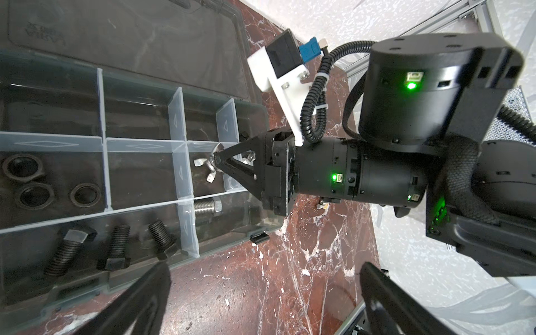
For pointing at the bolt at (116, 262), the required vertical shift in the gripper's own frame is down.
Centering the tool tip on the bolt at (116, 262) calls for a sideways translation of 14.8 cm to the left.
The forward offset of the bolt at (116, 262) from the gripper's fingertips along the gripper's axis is 6.7 cm.
